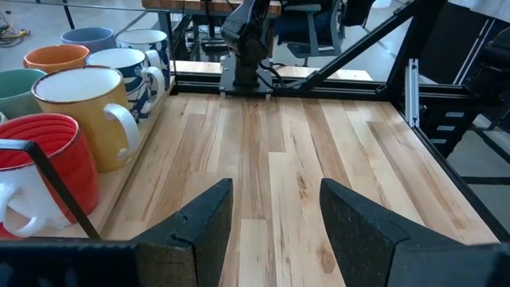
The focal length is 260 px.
**Tell me the along-axis distance from the gripper's tips to the red mug located at (29, 195). No need to be exact.**
around 4 inches

**From the wrist cam's point of view, where is the red mug located at (29, 195) relative to the gripper's aim, horizontally and vertically? No need to be exact.**
8 inches left, 3 inches down

**Could you work out how far sideways the hand must move to line up with the teal mug located at (18, 104)? No need to be exact.**
12 inches left

**Robot, how far forward along the gripper's axis is the teal mug located at (18, 104) from your fingertips? No need to be exact.**
around 8 inches

